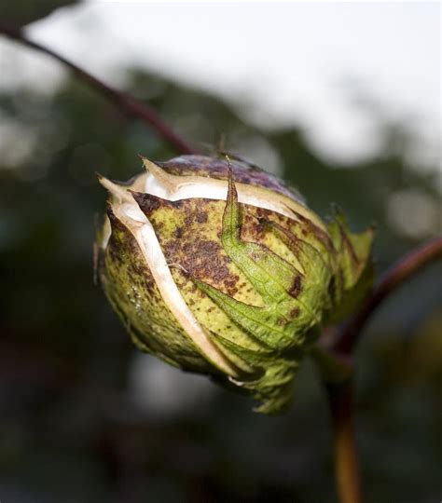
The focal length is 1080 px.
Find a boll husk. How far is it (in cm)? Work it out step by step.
Pixel: (227, 271)
Edges: (107, 211), (335, 321)
Apparent size = √((335 - 107)² + (321 - 211)²) = 253 px
True size ≈ 4.1 cm
Distance from the camera = focal length × true size / apparent size = 1080 × 4.1 / 253 = 17.5 cm
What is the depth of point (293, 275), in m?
0.178
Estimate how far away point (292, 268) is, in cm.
17.7
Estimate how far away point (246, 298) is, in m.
0.176
